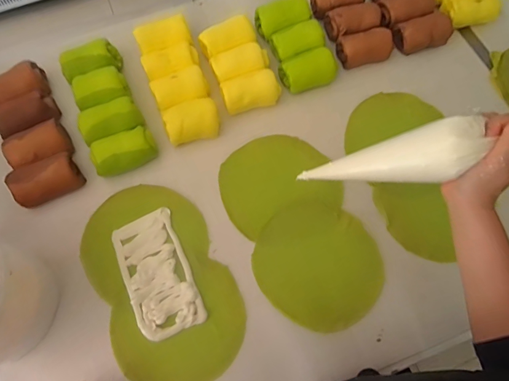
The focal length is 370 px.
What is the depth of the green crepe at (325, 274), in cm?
60.6
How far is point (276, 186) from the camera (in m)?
0.647
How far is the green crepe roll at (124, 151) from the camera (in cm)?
65.9
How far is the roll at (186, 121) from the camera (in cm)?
67.2
